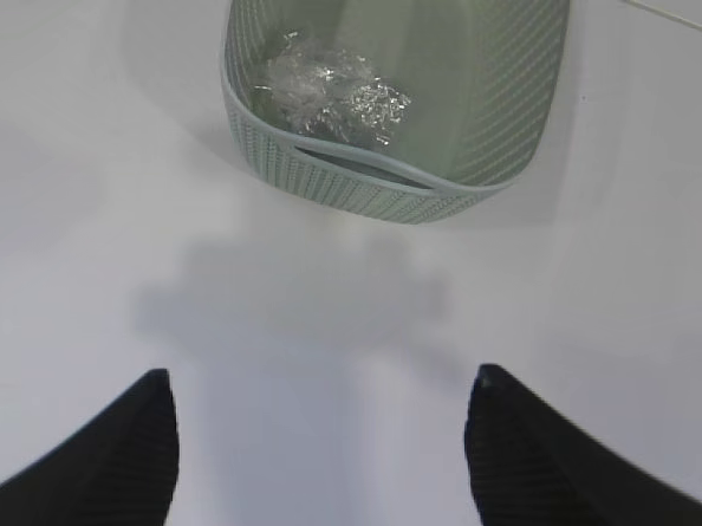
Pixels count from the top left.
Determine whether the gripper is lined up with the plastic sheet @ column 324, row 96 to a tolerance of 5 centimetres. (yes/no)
Yes

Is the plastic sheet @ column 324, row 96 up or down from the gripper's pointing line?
Up

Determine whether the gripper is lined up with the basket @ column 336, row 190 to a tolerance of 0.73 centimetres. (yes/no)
No

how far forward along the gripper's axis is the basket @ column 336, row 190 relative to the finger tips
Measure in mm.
176 millimetres

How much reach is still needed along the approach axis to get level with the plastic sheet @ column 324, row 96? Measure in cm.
23.0 centimetres

